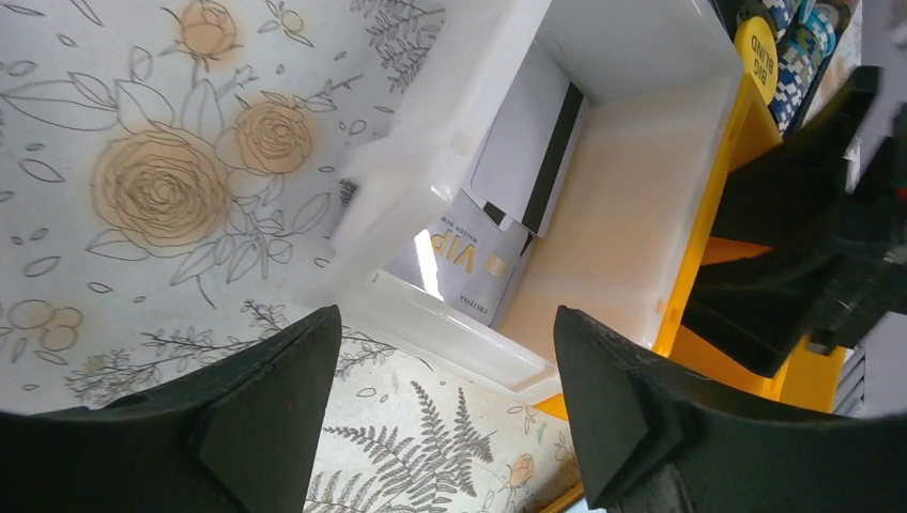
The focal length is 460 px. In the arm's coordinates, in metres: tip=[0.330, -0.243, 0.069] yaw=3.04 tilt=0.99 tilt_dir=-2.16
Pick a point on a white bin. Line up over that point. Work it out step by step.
White bin: pixel (644, 52)
Going straight down, the gripper lands at: (427, 314)
Offset right in the picture ≈ 0.112 m
Offset up in the picture ≈ 0.113 m
Picture right, in the arm's axes = (cos(yaw), sin(yaw)) = (cos(3.04), sin(3.04)) = (-0.995, 0.101)
Picture up, in the arm's axes = (-sin(yaw), cos(yaw)) = (-0.101, -0.995)
Move = offset right × picture right + offset up × picture up = 0.112 × (-0.995, 0.101) + 0.113 × (-0.101, -0.995) = (-0.123, -0.101) m
Goal = tip + move = (0.330, -0.243) + (-0.123, -0.101) = (0.207, -0.344) m
Distance to move = √((-0.123)² + (-0.101)²) = 0.159 m
Lined up before the move (within 0.02 m)? 0.159 ≥ 0.02, so no
